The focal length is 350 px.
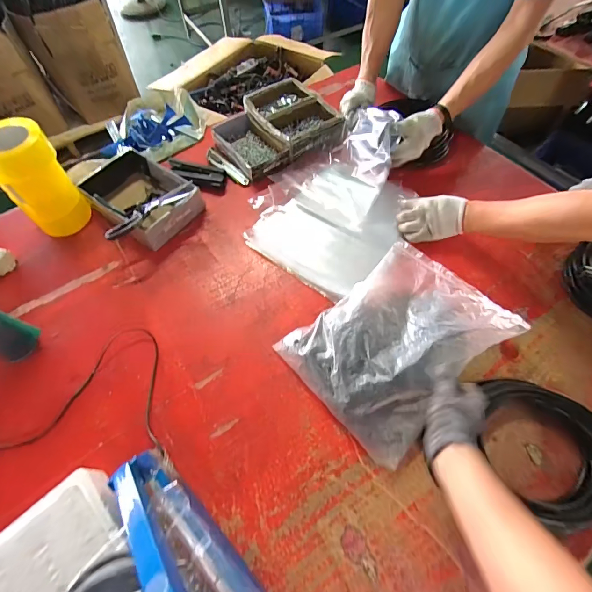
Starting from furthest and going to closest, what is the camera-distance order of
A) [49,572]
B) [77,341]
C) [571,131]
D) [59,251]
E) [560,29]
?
[571,131], [560,29], [59,251], [77,341], [49,572]

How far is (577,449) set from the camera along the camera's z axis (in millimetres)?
557

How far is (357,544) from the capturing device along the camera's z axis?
519mm

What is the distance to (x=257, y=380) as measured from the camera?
647mm

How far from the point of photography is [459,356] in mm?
595

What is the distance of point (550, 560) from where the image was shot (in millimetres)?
303

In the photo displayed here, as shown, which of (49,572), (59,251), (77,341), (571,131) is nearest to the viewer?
(49,572)

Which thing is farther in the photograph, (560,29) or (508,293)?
(560,29)

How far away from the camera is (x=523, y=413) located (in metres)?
0.604

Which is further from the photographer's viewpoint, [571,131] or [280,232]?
[571,131]

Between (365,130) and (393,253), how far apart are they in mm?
363

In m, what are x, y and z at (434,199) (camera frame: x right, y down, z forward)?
(0.291, -0.202, 0.743)

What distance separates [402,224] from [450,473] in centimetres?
52.4

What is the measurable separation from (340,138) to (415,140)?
19.5cm

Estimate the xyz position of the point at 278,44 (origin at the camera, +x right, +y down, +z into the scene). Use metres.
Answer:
(-0.063, -0.928, 1.304)

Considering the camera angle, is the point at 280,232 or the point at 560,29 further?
the point at 560,29

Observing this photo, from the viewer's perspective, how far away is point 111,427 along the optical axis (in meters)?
0.607

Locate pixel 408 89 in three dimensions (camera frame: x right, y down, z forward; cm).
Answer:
(32.3, -59.3, 101.4)

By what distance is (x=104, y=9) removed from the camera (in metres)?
1.491

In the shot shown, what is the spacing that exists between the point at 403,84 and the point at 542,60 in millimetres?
1214

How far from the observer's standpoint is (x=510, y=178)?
0.869 m

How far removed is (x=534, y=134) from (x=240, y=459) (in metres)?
2.241

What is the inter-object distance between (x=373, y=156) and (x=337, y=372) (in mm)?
524
